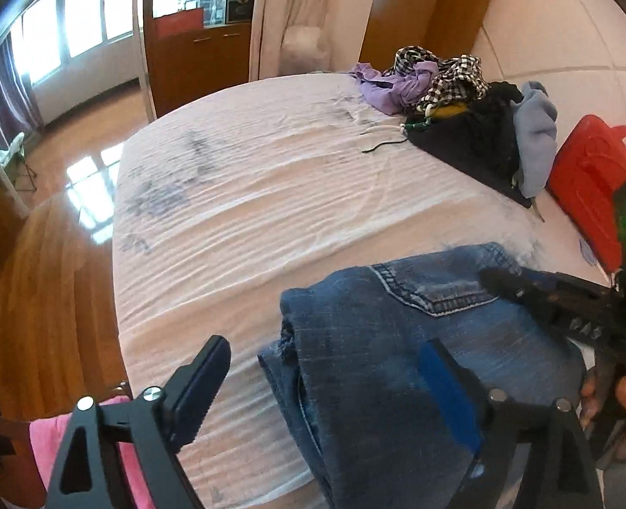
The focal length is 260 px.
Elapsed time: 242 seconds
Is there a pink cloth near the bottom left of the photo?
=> Yes, there is.
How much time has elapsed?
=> The elapsed time is 242 seconds.
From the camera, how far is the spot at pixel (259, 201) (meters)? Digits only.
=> 0.267
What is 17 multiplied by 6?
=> It is 102.
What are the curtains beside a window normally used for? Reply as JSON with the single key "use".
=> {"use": "blocking light and giving privacy"}
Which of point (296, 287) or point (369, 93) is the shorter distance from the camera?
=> point (296, 287)
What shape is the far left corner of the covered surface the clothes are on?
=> The corner is rounded.
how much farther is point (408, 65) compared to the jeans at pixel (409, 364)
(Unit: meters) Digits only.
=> 0.263
